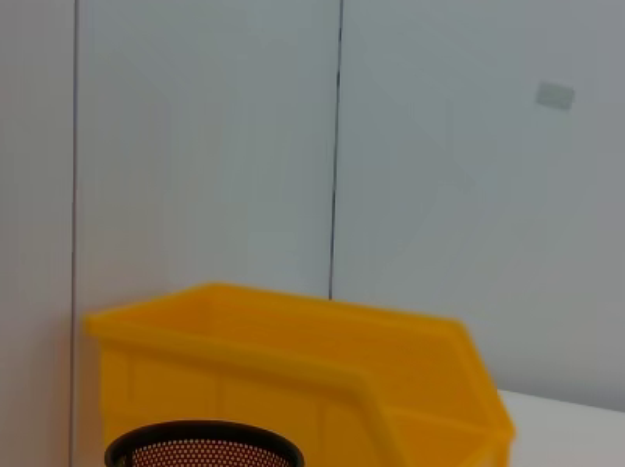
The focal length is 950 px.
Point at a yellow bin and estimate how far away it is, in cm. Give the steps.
Position in the image: (438, 419)
Edges: (101, 392), (506, 455)
Apparent size = √((506 − 101)² + (455 − 392)²) = 410 px
Physical size ≈ 23.5 cm
Distance from the camera = focal length × physical size ÷ apparent size = 950 × 23.5 ÷ 410 = 54.5 cm
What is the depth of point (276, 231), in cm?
83.8
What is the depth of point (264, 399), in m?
0.501
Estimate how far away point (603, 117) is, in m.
0.826
